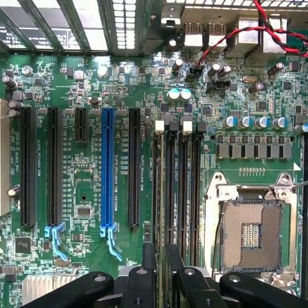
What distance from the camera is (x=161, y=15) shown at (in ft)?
0.574

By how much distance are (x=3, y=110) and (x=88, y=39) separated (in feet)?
0.262

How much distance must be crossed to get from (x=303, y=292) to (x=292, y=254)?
1.28 inches

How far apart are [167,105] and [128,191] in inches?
2.94

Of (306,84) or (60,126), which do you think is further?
(306,84)

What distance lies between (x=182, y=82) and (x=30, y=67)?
0.397 ft

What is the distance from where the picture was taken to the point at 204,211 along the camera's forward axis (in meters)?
0.205

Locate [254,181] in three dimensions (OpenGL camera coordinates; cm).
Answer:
(8.2, -2.2, -20.9)

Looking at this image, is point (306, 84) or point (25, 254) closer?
point (25, 254)

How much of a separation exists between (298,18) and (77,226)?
0.737ft

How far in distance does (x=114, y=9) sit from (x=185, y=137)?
0.332ft

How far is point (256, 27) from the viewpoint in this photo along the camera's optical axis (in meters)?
0.150

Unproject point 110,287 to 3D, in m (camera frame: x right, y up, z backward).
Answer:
(-0.016, -0.049, -0.090)

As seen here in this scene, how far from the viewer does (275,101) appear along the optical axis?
0.693 ft

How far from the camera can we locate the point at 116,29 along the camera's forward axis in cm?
15.8

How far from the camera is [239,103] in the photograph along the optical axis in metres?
0.209

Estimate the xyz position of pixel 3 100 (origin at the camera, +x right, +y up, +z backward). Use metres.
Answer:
(-0.110, 0.039, -0.179)

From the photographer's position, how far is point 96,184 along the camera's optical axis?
198mm

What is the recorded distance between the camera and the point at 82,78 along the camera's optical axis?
196mm

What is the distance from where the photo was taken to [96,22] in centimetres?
15.2
